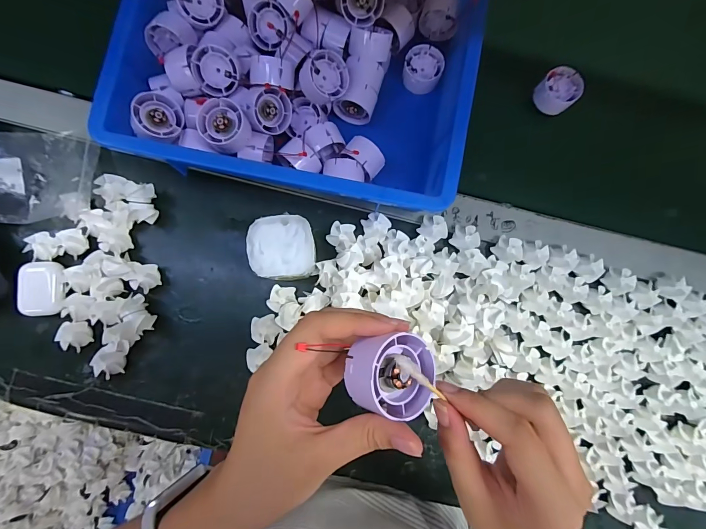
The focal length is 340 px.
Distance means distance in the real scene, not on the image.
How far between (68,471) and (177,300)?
40.2 cm

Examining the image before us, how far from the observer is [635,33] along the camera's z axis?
58.0cm

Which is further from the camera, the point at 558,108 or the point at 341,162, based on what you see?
the point at 558,108

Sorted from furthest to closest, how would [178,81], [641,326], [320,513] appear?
[641,326]
[178,81]
[320,513]

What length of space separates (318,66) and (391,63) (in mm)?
109

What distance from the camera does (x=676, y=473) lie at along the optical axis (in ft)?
1.228

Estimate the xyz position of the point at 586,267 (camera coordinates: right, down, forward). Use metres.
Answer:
(0.273, 0.003, 0.397)

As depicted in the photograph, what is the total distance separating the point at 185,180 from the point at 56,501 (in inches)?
23.04

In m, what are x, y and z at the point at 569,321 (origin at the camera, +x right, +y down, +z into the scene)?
(0.247, 0.065, 0.388)

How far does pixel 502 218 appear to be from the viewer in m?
0.415

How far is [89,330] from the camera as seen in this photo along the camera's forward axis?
0.378 m

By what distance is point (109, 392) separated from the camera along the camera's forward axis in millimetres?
384

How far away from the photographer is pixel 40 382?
38.1 centimetres

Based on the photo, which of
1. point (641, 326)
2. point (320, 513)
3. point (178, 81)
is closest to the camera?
point (320, 513)

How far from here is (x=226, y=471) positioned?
0.632 ft

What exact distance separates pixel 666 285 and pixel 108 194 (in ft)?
2.155

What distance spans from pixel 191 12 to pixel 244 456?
1.408 feet

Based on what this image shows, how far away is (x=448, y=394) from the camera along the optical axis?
0.634 feet

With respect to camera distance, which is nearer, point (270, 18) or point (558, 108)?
point (270, 18)

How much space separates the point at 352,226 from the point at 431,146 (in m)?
0.143

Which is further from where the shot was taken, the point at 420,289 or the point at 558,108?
the point at 558,108

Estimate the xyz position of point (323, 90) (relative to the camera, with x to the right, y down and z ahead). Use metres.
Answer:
(-0.032, -0.183, 0.359)

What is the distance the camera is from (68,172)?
390 millimetres
